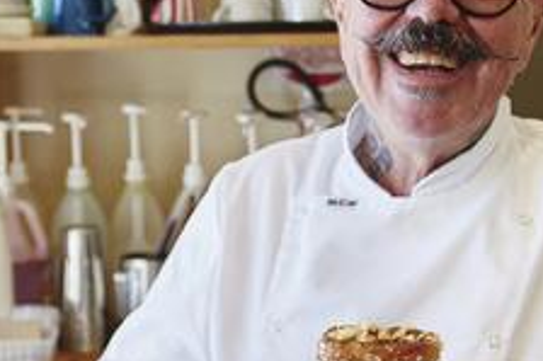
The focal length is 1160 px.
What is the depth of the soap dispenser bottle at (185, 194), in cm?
224.1
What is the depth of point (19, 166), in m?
2.283
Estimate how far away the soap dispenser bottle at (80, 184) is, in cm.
227.0
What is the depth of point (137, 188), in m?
2.309
